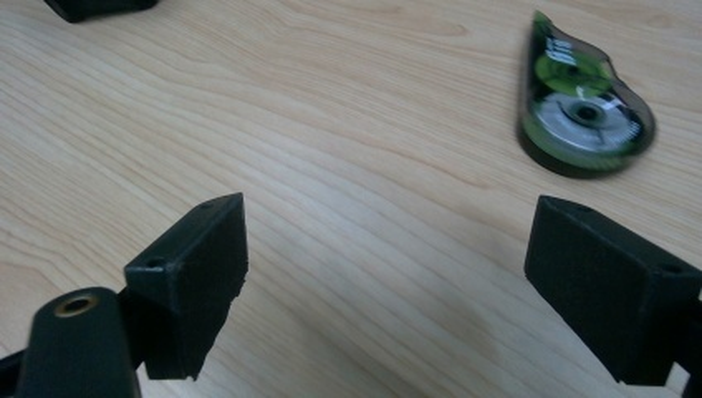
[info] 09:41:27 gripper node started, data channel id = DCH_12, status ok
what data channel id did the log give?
DCH_12
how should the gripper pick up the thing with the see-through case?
gently, by its sides
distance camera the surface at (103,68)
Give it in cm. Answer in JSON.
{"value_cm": 19.5}
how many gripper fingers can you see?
there are two gripper fingers, one on each side.
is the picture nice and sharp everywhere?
no, it's a bit soft, and the object at the upper right looks blurred.
